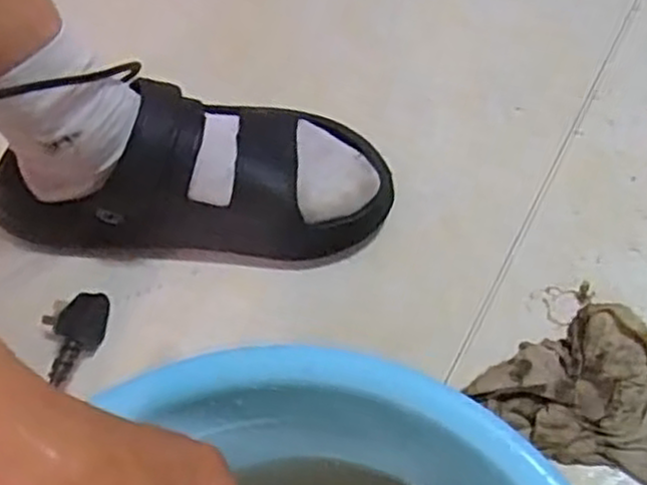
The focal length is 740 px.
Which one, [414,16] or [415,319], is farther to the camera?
[414,16]

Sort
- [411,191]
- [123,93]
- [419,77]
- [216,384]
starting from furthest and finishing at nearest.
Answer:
[419,77], [411,191], [123,93], [216,384]

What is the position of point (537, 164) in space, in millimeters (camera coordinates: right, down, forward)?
(167, -61, 562)

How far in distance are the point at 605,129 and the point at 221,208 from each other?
307 millimetres

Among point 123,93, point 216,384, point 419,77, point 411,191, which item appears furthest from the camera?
point 419,77

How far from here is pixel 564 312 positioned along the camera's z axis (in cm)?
50.7

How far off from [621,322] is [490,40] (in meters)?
0.267

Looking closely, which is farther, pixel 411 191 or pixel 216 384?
pixel 411 191

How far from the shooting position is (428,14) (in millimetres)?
645

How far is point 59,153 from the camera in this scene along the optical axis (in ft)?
1.627

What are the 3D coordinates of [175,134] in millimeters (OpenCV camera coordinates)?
(-102, -75, 525)

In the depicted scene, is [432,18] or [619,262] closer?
[619,262]

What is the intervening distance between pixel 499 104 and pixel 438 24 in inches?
4.09

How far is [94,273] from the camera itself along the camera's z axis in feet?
1.897

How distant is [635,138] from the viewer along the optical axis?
565 millimetres

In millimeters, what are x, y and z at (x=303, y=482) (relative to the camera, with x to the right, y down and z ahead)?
(-11, 141, 448)

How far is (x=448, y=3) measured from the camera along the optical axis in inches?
25.24

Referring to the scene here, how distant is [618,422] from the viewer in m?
0.453

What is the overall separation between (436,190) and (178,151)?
0.192m

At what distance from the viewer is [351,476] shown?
444 mm

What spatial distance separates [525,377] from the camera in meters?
0.478

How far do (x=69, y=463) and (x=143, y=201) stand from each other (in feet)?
0.931

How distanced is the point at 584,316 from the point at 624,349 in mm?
34
